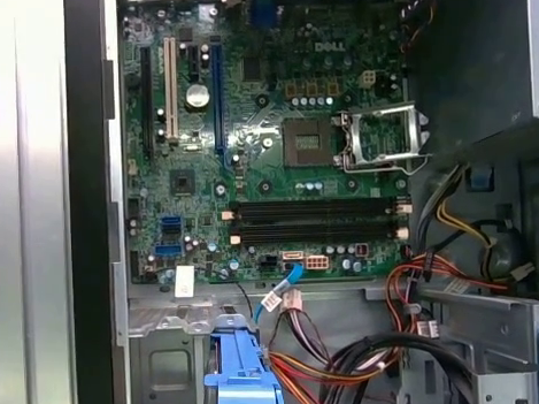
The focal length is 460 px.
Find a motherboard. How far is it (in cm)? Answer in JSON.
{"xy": [239, 94], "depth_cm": 39.3}
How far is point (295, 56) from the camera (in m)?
0.394
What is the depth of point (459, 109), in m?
0.327
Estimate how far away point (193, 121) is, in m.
0.391
